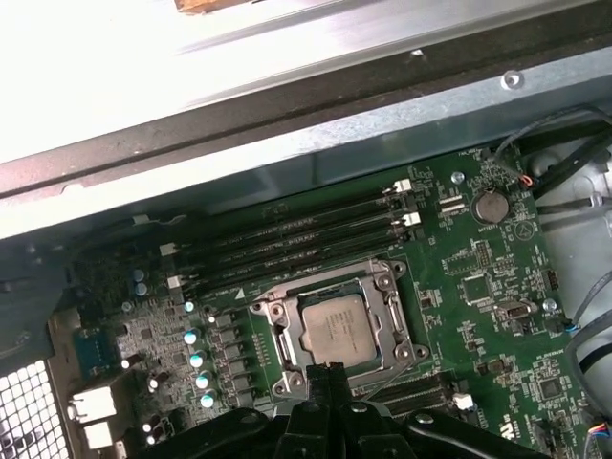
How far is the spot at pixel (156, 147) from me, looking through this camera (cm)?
9.5 centimeters.
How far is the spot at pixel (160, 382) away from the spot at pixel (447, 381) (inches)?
About 7.1 inches apart.
